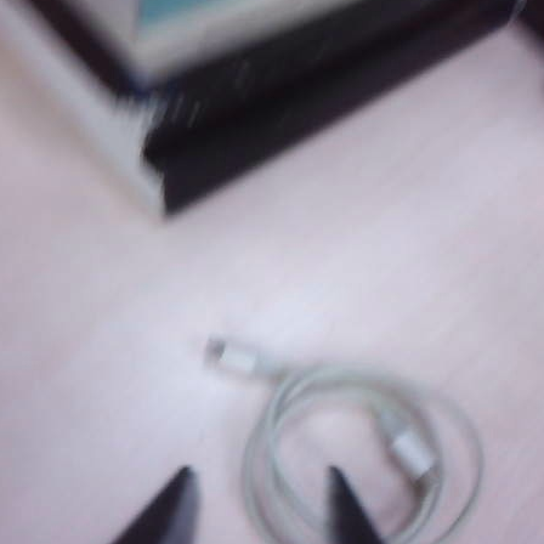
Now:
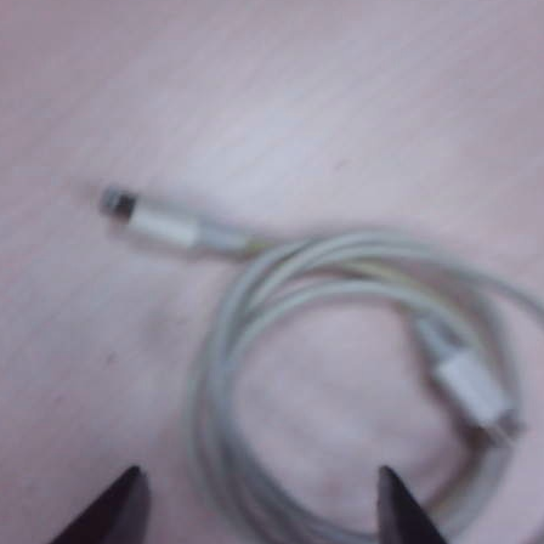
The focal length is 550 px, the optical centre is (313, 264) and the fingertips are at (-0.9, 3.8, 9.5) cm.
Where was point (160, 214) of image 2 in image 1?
[237, 351]
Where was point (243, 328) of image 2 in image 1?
[281, 414]
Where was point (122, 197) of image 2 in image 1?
[217, 343]
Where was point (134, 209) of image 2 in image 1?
[224, 350]
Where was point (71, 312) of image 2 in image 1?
[181, 412]
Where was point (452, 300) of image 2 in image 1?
[401, 403]
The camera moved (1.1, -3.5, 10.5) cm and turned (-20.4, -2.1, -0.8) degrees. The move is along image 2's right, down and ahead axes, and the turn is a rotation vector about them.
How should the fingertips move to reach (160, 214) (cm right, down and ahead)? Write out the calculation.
Match in image 1: (237, 351)
Lens distortion: small
With the camera's turn undone = (237, 351) rotated by (20.4, 2.1, 0.8) degrees = (257, 152)
Shift in x = 257 − 160 = 97 px
Pixels from centre = 257 − 313 = -56 px
Depth = (focal length × move right − pixels from centre × move ahead) / shift = (550 × 1.1 − (-56) × 10.5) / 97 = (605 − (-588)) / 97 = 1193 / 97 = 12.3 cm
Right of the camera = (x − centre x) × depth / focal length = (160 − 313) × 12.3 / 550 = -3.4 cm
Down from the camera = (y − centre y) × depth / focal length = (214 − 264) × 12.3 / 550 = -1.1 cm
From the fingertips = (right, down, depth) − fingertips = (-3.4, -1.1, 12.3) − (-0.9, 3.8, 9.5) = (-2.5, -4.9, 2.8) cm
If I closed now, would that point be between the fingertips? no
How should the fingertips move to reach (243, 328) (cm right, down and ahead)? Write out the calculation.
Match in image 1: (281, 414)
Lens distortion: small
With the camera's turn undone = (281, 414) rotated by (20.4, 2.1, 0.8) degrees = (301, 214)
Shift in y = 214 − 328 = -114 px
Pixels from centre = 214 − 264 = -50 px
Depth = (focal length × move down − pixels from centre × move ahead) / shift = (550 × (-3.5) − (-50) × 10.5) / (-114) = (-1925 − (-525)) / (-114) = -1400 / (-114) = 12.3 cm
Right of the camera = (x − centre x) × depth / focal length = (243 − 313) × 12.3 / 550 = -1.6 cm
Down from the camera = (y − centre y) × depth / focal length = (328 − 264) × 12.3 / 550 = 1.4 cm
From the fingertips = (right, down, depth) − fingertips = (-1.6, 1.4, 12.3) − (-0.9, 3.8, 9.5) = (-0.7, -2.4, 2.8) cm
If I closed now, would that point be between the fingertips? no
